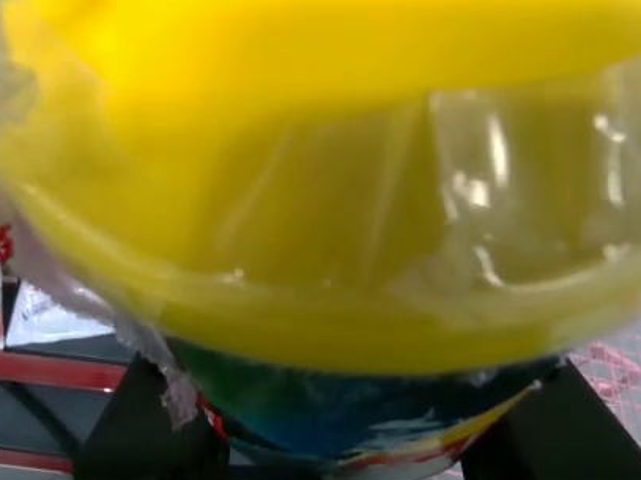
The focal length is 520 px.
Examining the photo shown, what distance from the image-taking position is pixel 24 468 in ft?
3.344

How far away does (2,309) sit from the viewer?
664 millimetres

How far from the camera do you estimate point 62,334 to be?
66.3 centimetres

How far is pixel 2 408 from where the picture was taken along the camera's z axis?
3.303ft

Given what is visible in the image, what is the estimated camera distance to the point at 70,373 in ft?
2.198

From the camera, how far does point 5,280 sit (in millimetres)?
677

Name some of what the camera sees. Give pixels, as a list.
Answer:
- yellow-lidded can [386, 166]

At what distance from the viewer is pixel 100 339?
2.201 feet

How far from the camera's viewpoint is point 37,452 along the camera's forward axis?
0.981m
